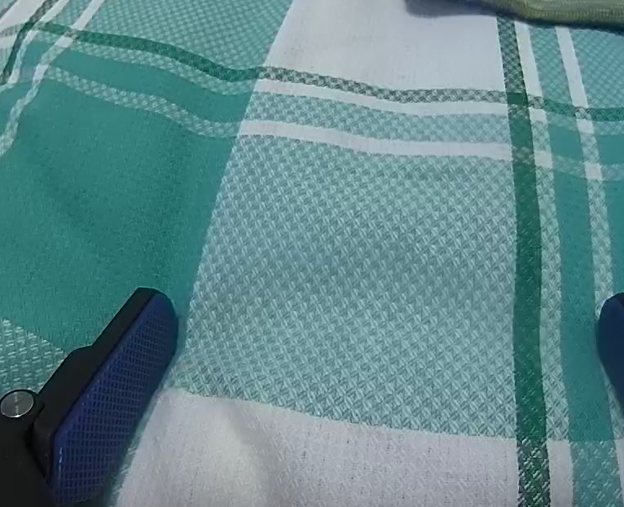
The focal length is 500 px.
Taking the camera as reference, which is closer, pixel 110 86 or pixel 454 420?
pixel 454 420

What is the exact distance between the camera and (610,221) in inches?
4.34

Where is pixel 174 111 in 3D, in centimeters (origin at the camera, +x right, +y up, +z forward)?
(-3.7, 3.6, 12.6)

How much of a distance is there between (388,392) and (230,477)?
1.32 inches

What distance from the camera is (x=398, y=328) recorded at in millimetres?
99

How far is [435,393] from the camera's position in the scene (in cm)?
9.2

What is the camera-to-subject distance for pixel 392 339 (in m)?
0.098

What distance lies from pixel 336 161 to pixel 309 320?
4.0 centimetres

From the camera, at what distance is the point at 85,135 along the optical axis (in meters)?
0.120

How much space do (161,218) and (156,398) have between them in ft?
0.129

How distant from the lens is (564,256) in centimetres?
10.7

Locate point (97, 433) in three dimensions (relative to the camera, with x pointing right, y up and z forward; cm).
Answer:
(-3.8, -3.3, 7.9)

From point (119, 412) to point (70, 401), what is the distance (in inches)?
0.46

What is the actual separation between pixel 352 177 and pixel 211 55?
6.4cm

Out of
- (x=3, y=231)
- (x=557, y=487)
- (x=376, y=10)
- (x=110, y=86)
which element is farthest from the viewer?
(x=376, y=10)

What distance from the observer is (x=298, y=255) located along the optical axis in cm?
10.5

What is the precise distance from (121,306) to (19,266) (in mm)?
27

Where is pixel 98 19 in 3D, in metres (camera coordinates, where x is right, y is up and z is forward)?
(-0.079, 0.078, 0.153)

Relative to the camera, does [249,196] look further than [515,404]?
Yes

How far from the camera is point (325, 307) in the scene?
0.101 metres

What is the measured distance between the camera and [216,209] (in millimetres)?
111

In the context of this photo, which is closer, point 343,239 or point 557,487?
point 557,487

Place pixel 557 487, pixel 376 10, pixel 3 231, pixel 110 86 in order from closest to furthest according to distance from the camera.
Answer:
pixel 557 487 → pixel 3 231 → pixel 110 86 → pixel 376 10
